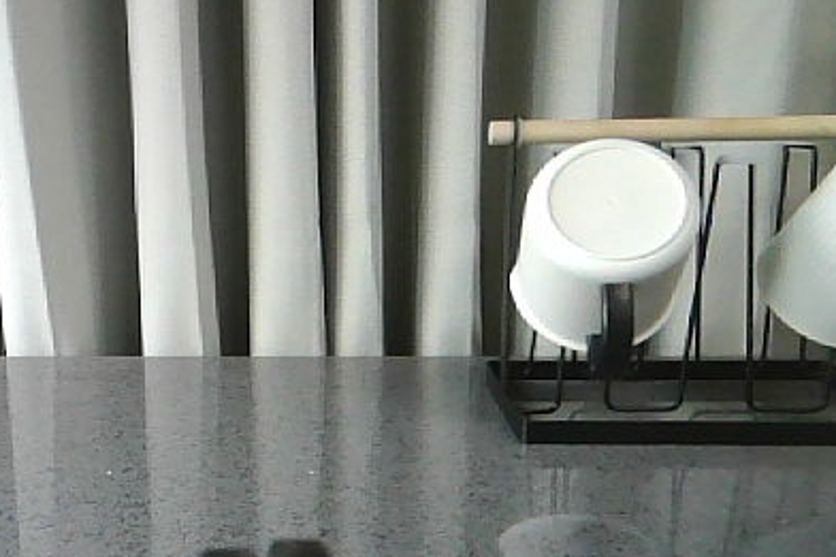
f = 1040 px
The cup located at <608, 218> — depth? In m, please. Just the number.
0.546
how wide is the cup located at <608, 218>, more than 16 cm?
nope
